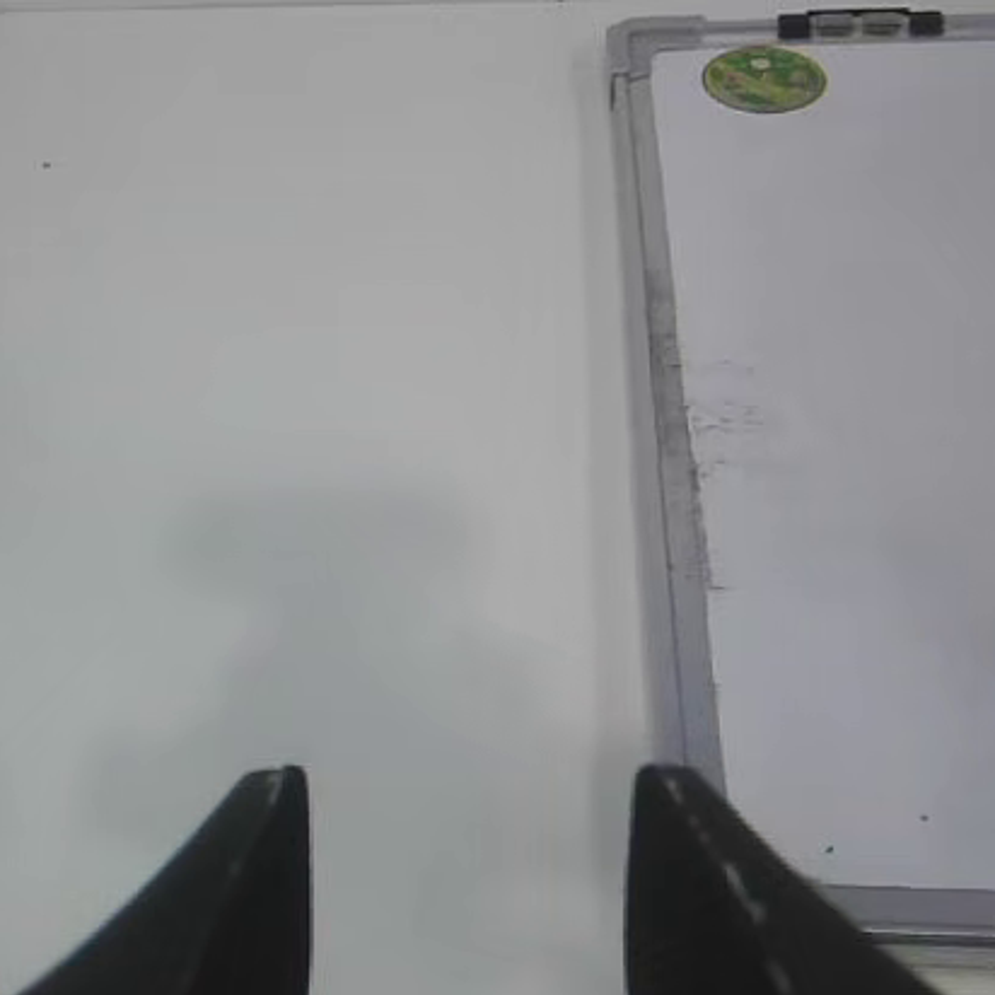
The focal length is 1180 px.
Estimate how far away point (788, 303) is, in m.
0.463
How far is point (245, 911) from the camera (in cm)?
9.0
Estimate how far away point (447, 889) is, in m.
0.326
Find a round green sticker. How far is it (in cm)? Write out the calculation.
Location: (766, 78)
Opposite edges: (703, 79), (824, 79)
Size in pixels = 824 - 703 = 121 px
Real size: about 5.5 cm
Depth = focal length * real size / size in pixels = 1180 * 5.5 / 121 = 53.6 cm
